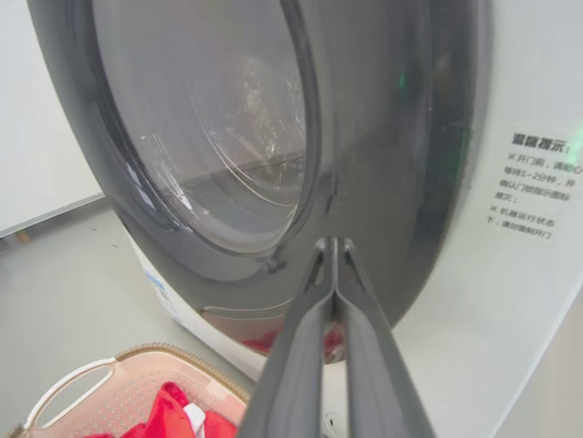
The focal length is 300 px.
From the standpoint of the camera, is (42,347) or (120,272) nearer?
(42,347)

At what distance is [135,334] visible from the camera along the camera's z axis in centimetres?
64.7

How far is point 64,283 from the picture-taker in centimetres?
84.1

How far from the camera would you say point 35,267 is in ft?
3.056

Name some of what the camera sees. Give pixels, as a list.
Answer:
- Chinese label (538, 185)

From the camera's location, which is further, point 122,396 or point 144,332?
point 144,332

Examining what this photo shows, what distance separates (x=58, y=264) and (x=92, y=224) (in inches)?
10.60

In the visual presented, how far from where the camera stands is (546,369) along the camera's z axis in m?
0.446

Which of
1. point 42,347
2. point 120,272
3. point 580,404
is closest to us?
point 580,404

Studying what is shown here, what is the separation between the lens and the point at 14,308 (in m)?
0.769

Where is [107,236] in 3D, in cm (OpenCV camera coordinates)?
(-62.2, 6.3, 106.3)

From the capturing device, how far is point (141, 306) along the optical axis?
2.374 feet

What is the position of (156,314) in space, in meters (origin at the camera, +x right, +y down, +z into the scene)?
(-0.307, 0.218, 0.694)

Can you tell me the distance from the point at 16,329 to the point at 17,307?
0.097 metres

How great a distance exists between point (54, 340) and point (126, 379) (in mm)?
368

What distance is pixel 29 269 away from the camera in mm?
929

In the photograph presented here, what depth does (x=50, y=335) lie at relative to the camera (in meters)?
0.671

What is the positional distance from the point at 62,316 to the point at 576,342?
1102 millimetres
